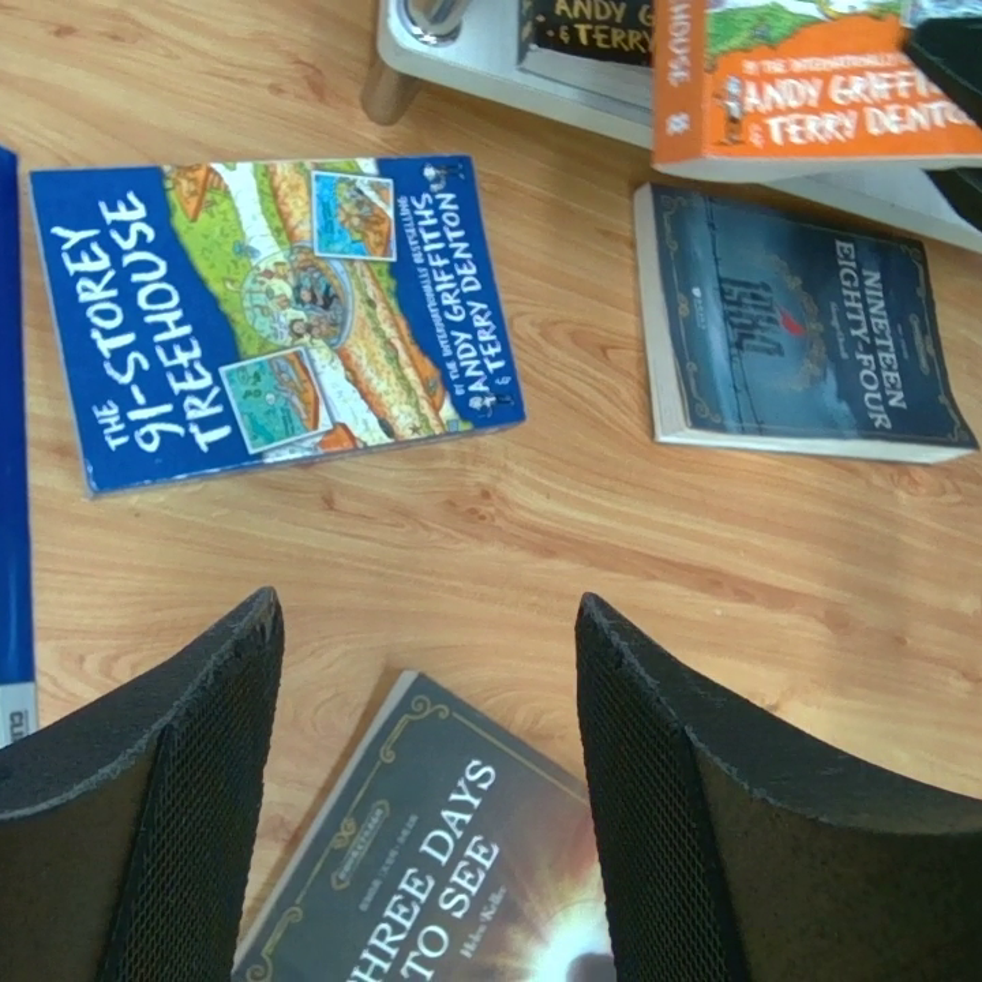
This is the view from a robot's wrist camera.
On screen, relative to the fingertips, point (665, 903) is lower.
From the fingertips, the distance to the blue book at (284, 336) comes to 256 mm.
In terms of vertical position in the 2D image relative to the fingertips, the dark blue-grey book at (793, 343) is further up.
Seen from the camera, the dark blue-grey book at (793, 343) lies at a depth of 496 mm.
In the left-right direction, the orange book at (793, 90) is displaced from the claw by 137 mm right.
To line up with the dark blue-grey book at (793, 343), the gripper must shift right.
